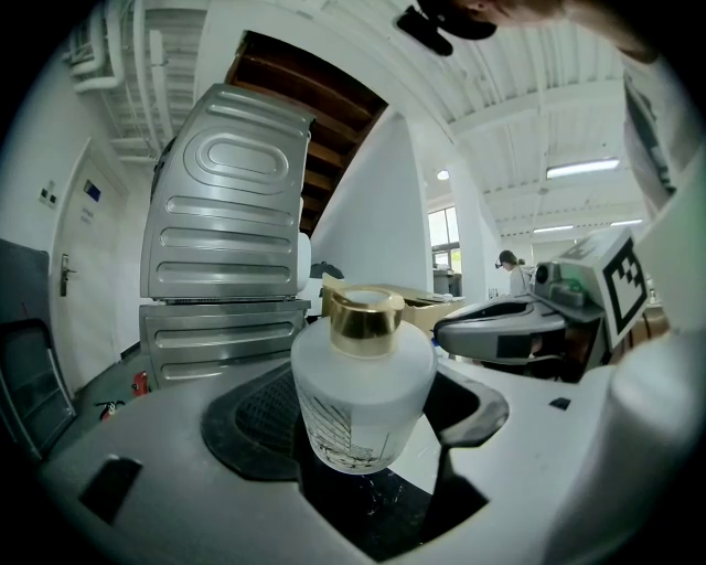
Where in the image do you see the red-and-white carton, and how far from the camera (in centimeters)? No red-and-white carton in view, so I can't say.
Give the depth of the bottle relative to the camera. No need to be exact. It's about 5 centimeters away.
For this image, determine the depth of the surface at 215,276. No need to be exact. Close to 37 centimeters.
